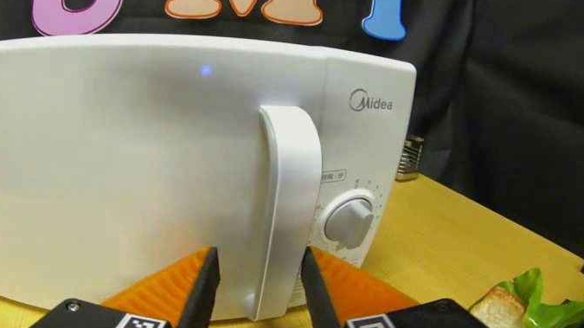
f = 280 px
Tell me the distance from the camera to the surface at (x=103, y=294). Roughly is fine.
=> 0.13 m
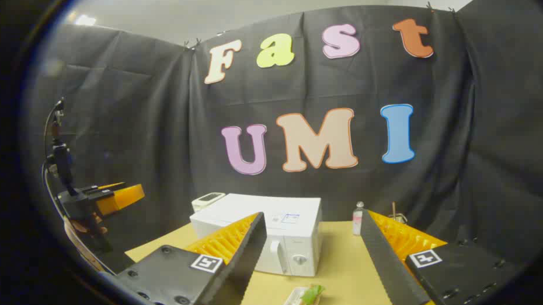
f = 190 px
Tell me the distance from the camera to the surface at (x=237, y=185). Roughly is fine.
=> 1.08 m
